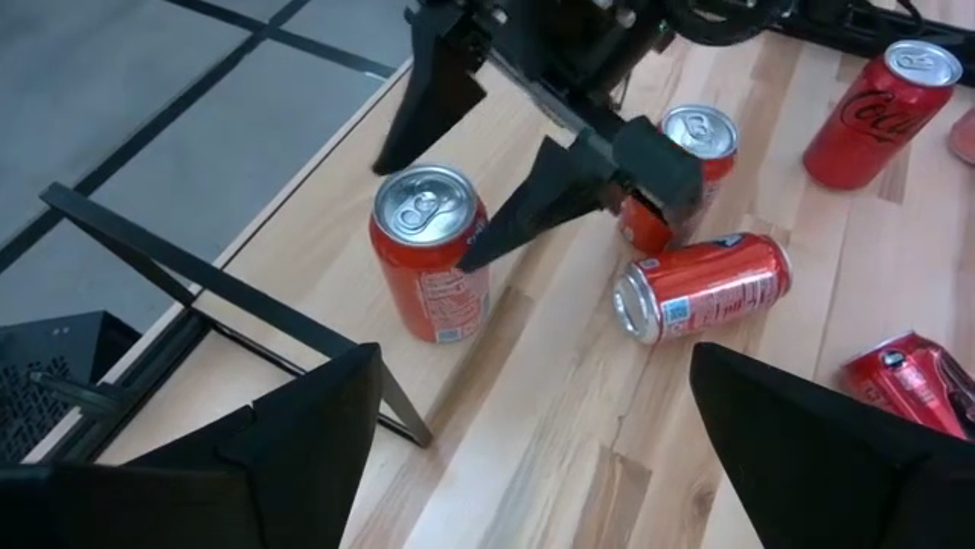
How much is the width of the red can @ [899, 93]? (Unit: centimeters) about 7 centimeters
For this image, determine the depth of the red canned beverage @ [428, 220]. (Unit: centimeters) about 27 centimeters
